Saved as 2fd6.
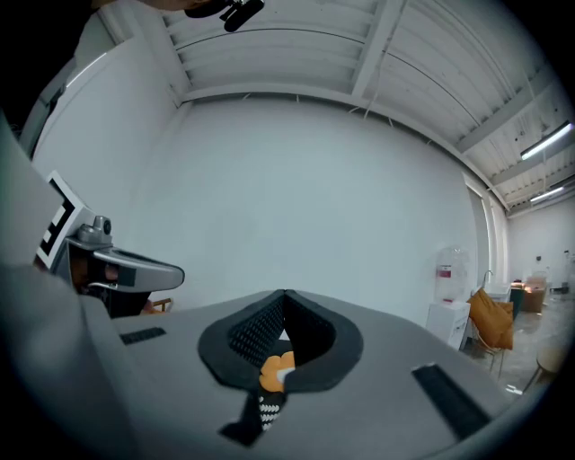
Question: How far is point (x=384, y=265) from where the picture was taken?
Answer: Around 0.786 m.

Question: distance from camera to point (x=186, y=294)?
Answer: Point (x=186, y=294) sits about 0.675 m away.

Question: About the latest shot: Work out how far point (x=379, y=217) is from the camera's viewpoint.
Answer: 0.844 m, roughly.

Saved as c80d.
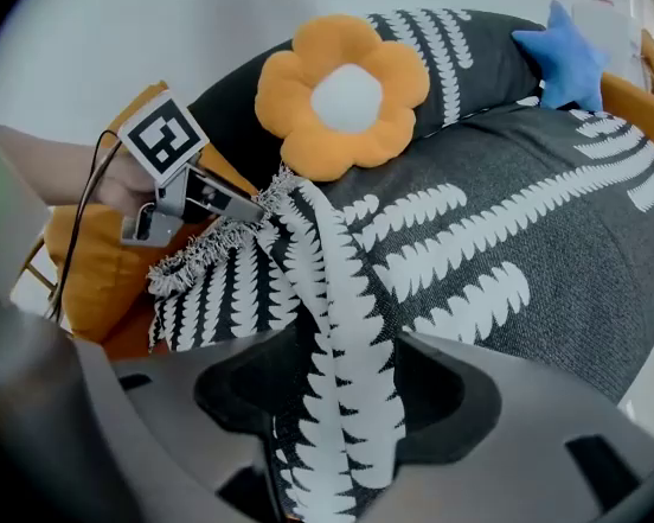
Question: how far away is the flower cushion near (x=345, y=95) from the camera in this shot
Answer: Roughly 0.226 m from the viewpoint.

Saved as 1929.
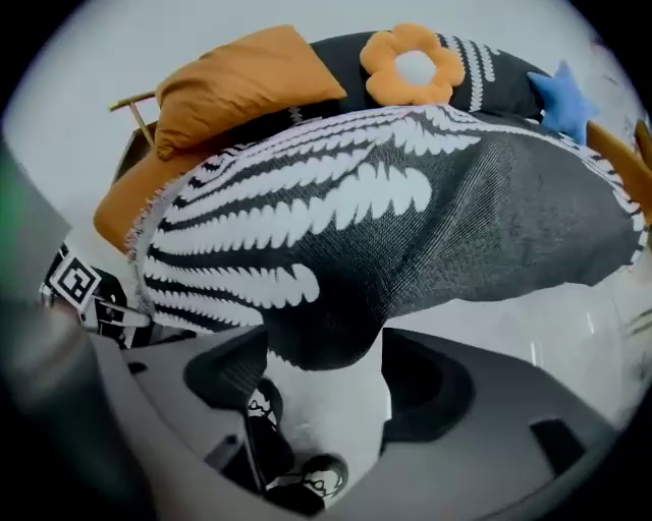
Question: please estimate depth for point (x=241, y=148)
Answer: Close to 0.366 m.

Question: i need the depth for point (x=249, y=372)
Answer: That's 0.059 m.

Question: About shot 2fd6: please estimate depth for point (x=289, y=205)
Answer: I'd estimate 0.825 m.

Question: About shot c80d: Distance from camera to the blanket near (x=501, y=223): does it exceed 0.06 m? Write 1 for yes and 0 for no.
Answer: 1

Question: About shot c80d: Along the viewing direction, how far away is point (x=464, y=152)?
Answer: 0.210 m or so.

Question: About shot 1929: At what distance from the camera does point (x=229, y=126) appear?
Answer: Estimated at 0.279 m.

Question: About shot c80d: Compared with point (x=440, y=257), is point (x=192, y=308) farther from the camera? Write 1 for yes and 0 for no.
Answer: 1

